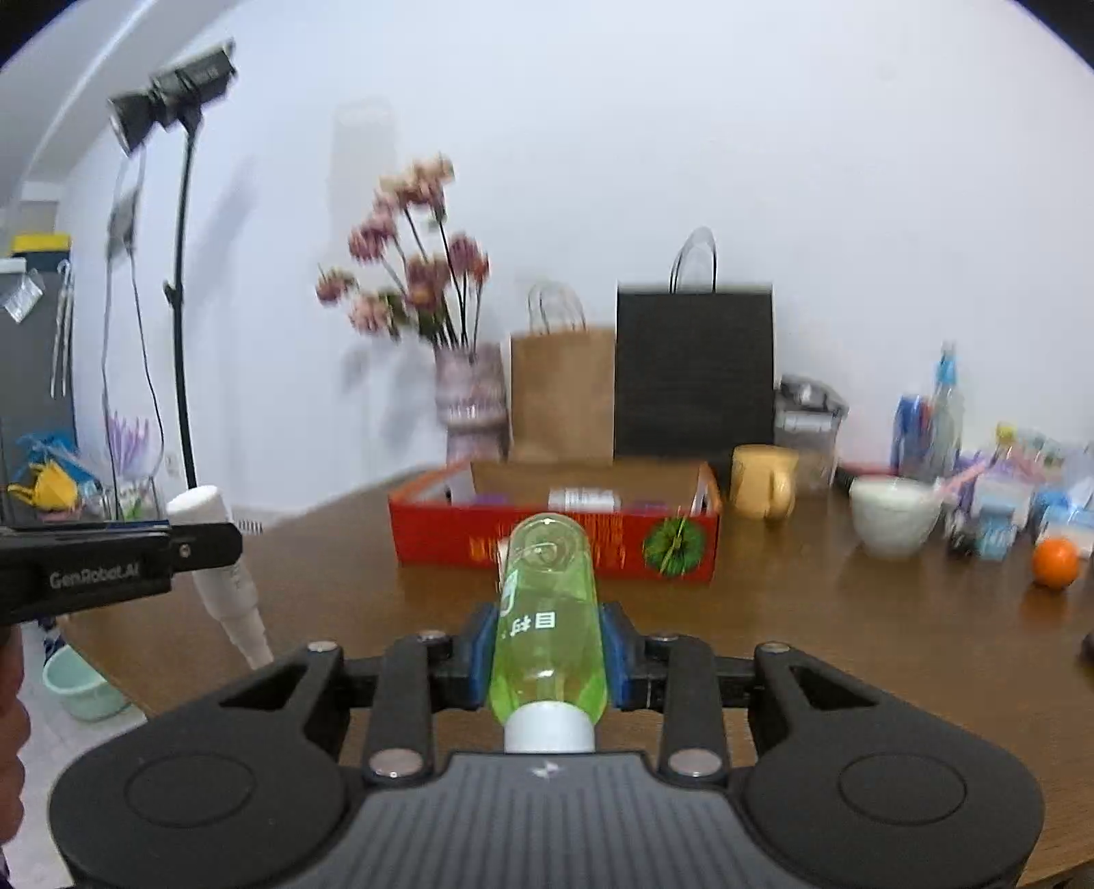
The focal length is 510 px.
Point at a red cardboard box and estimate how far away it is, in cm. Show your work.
Location: (450, 517)
Edge pixels: (389, 502), (719, 522)
Apparent size = sqrt((719 - 389)**2 + (522 - 502)**2) = 331 px
Real size ~ 31.7 cm
Distance from the camera = focal length * real size / apparent size = 510 * 31.7 / 331 = 48.8 cm
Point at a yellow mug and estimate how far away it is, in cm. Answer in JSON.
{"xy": [761, 489], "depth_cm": 62.0}
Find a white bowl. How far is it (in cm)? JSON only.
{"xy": [894, 513], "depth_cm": 44.6}
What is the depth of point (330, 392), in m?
1.11
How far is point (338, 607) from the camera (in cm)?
42.3
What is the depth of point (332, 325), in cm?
106.5
